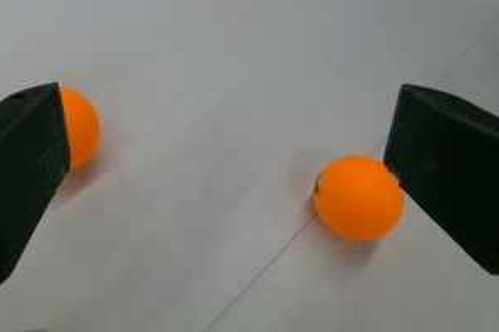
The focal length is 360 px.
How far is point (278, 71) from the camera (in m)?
0.240
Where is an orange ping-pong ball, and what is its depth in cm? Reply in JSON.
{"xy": [79, 111], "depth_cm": 16.1}
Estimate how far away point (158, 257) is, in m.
0.163
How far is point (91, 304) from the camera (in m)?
0.149
